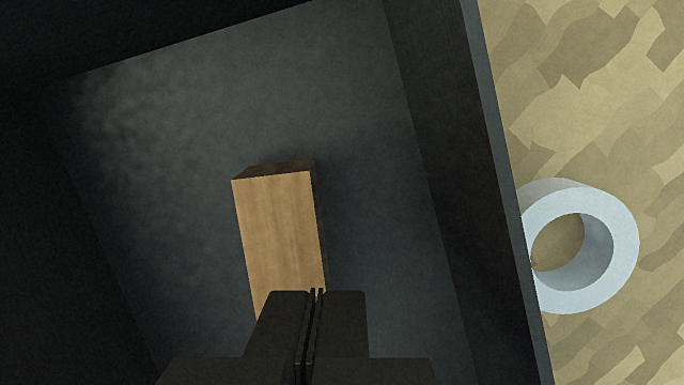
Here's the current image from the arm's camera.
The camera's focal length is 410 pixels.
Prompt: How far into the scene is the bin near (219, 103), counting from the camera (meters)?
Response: Roughly 0.160 m.

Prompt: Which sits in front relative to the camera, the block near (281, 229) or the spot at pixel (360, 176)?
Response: It looks like the block near (281, 229) is nearer.

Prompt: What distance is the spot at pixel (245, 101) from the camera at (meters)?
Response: I'd estimate 0.160 m.

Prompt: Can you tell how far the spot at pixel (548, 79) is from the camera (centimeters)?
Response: I'd say 16.2 cm.

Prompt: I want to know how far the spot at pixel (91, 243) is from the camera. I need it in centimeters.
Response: About 16.6 cm.

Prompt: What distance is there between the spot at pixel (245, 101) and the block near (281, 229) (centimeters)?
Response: Estimated: 5.4 cm.

